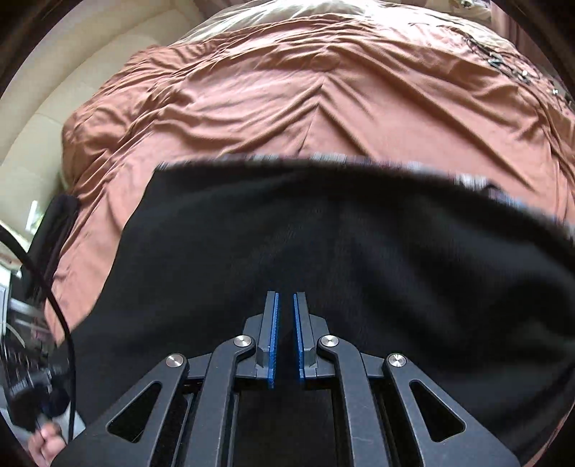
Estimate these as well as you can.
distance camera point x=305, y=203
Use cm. 15.8
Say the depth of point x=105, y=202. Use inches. 12.3
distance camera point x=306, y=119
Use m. 0.244
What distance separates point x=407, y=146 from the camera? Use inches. 7.6
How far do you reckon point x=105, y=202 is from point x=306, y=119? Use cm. 38.1
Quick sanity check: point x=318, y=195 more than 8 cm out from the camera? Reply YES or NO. YES
